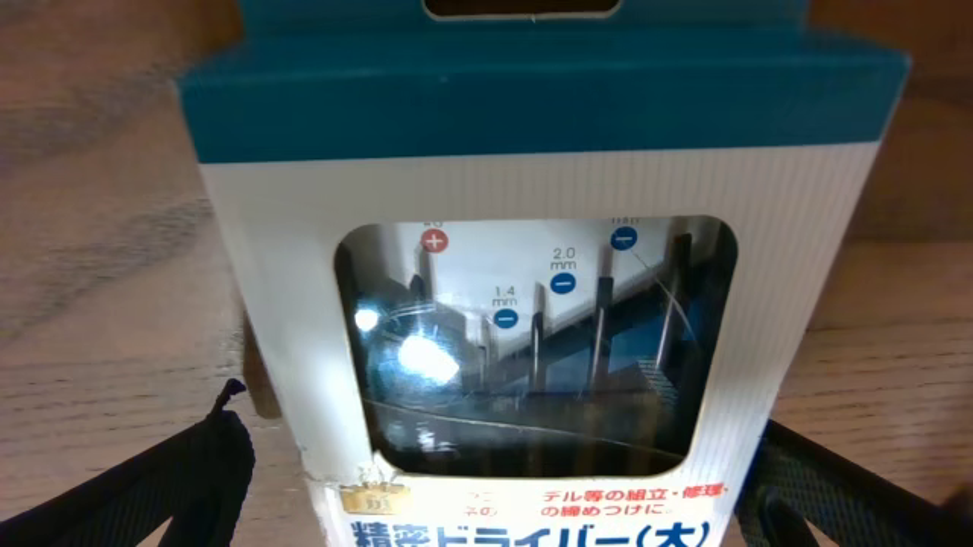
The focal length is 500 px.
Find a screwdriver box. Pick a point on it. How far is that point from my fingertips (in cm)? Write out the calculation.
Where the fingertips would meet: at (480, 452), depth ≈ 9.5 cm
Screwdriver box: at (535, 198), depth ≈ 5.5 cm
Ahead = object depth - fingertip depth = 5.5 - 9.5 = -4.0 cm
Right of the fingertips ≈ 0.6 cm
Down from the fingertips ≈ -4.3 cm
Total distance = √(ahead² + right² + down²) = √((-4.0)² + 0.6² + (-4.3)²) = 5.9 cm
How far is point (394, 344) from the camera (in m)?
0.075
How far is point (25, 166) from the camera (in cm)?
7.6
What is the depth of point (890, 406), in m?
0.104
